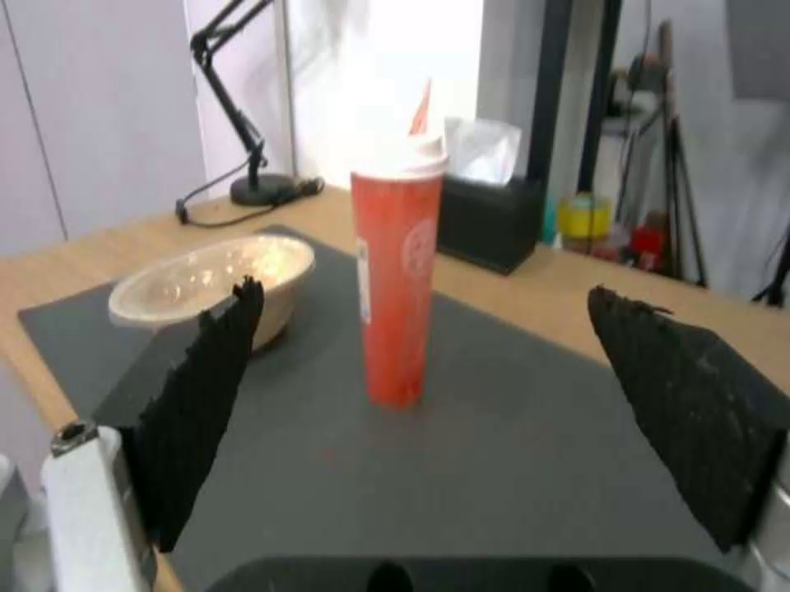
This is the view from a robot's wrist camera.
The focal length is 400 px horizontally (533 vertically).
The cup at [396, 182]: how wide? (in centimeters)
I'd estimate 6.4 centimeters.
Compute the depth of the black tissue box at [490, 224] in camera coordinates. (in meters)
0.617 meters or so.
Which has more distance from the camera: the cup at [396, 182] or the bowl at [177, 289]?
It would be the bowl.
